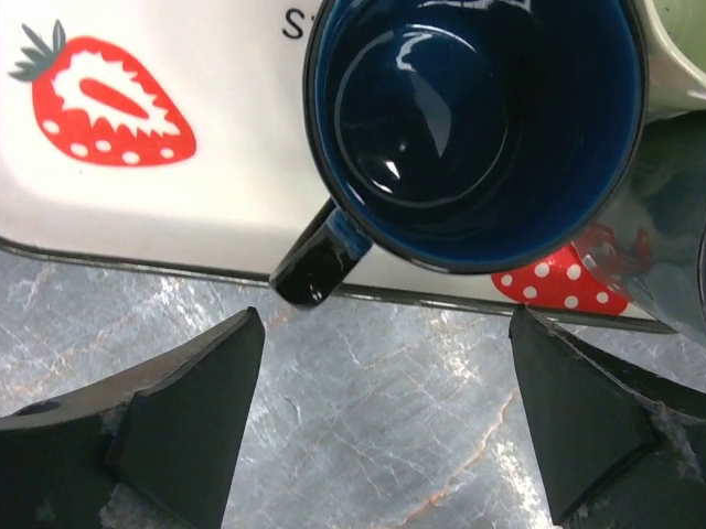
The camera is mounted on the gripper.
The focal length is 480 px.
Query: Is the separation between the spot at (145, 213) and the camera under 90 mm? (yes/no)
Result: No.
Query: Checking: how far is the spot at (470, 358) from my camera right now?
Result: 231 mm.
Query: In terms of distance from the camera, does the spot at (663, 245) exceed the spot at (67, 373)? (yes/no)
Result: No.
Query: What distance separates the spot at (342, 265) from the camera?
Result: 132 mm.
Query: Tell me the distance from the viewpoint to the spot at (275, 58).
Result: 191 mm.
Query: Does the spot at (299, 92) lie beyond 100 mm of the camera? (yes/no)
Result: Yes.
